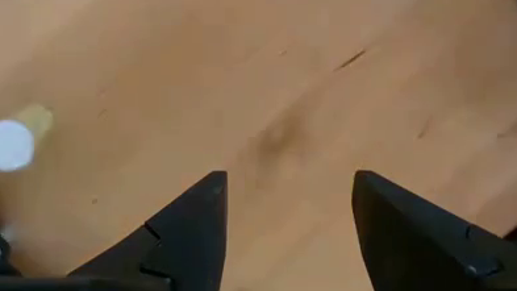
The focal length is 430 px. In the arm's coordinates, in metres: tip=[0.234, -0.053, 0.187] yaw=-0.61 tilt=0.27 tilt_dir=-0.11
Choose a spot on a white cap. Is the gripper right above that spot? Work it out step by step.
White cap: at (5, 140)
Where the gripper would land: (195, 85)
Error right in the picture: about -0.108 m
Error up in the picture: about -0.016 m
Picture right, in the arm's axes = (cos(yaw), sin(yaw)) = (cos(-0.61), sin(-0.61)) = (0.820, -0.573)
Picture up, in the arm's axes = (-sin(yaw), cos(yaw)) = (0.573, 0.820)
Move = error right * picture right + error up * picture up = -0.108 * (0.820, -0.573) + (-0.016) * (0.573, 0.820) = (-0.098, 0.049) m
Goal = tip + move = (0.234, -0.053) + (-0.098, 0.049) = (0.136, -0.004) m
Length of the move = sqrt((-0.098)^2 + 0.049^2) = 0.110 m
Lined up (within 0.02 m)? 0.110 >= 0.02, so no
